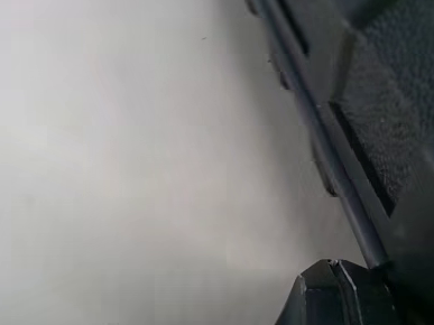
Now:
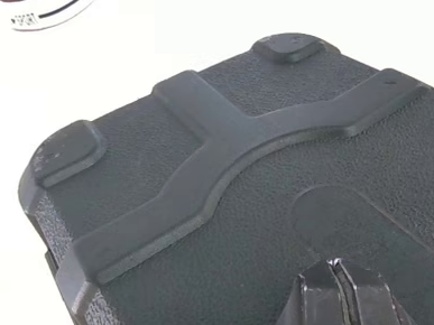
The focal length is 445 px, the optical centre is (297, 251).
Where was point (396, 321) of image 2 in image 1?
on the gripper
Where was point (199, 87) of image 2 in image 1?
out of view
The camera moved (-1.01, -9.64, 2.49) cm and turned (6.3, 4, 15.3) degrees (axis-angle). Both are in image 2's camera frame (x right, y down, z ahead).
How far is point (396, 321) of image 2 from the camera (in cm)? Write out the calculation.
Match in image 1: it moves with the camera, so can't triangulate
Estimated depth: about 7.2 cm
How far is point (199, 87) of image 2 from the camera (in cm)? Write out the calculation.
Match in image 1: out of view, so can't triangulate
Estimated depth: about 17.2 cm
